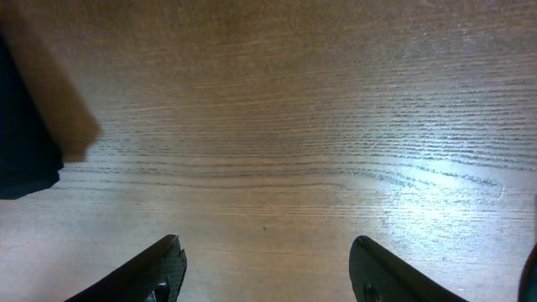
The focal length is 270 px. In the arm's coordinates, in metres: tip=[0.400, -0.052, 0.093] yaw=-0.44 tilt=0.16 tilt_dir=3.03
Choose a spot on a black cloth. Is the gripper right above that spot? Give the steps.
Black cloth: at (30, 154)
Where the gripper would land: (289, 133)
Gap right in the image: about -0.199 m
Gap up in the image: about -0.025 m
Image right, in the arm's axes = (cos(yaw), sin(yaw)) = (cos(-0.44), sin(-0.44)) = (0.905, -0.426)
Image up, in the arm's axes = (-sin(yaw), cos(yaw)) = (0.426, 0.905)
Move = gap right * image right + gap up * image up = -0.199 * (0.905, -0.426) + (-0.025) * (0.426, 0.905) = (-0.191, 0.062) m
Goal = tip + move = (0.400, -0.052) + (-0.191, 0.062) = (0.209, 0.010) m
Length of the move = sqrt((-0.191)^2 + 0.062^2) = 0.201 m
Lined up (within 0.02 m)? 0.201 >= 0.02, so no
